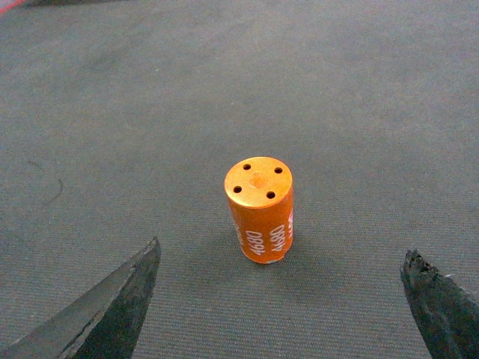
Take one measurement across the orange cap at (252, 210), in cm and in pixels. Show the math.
True span ≈ 4.2 cm
Opposite edges: (230, 211), (292, 209)
Span in the image = √((292 − 230)² + (211 − 209)²) = 62 px
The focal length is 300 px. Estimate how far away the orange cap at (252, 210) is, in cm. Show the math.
Distance = focal length × true span ÷ span in the image = 300 × 4.2 ÷ 62 = 20.3 cm
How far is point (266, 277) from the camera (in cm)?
23.5
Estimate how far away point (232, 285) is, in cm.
23.5
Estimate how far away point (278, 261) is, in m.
0.243
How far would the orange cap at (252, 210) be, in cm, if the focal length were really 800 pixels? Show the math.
Distance = focal length × true span ÷ span in the image = 800 × 4.2 ÷ 62 = 54.2 cm
